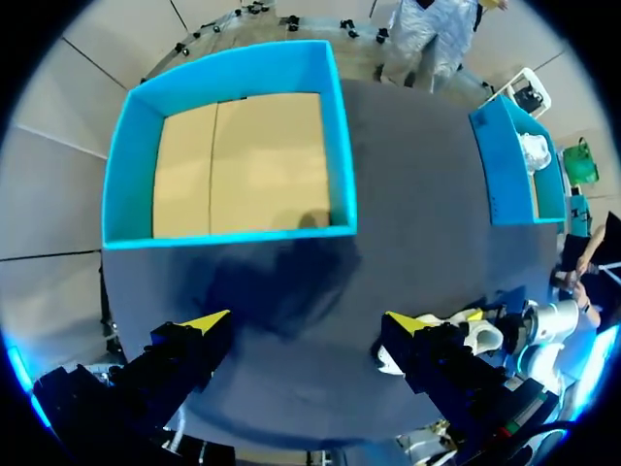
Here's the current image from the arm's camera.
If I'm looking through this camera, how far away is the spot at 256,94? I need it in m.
0.329 m
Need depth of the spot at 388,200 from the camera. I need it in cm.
35.0 cm
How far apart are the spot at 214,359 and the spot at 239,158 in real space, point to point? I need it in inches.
13.3 in
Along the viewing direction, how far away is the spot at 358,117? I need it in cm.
34.5 cm
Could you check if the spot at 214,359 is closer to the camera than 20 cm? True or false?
True
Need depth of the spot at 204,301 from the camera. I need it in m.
0.343 m
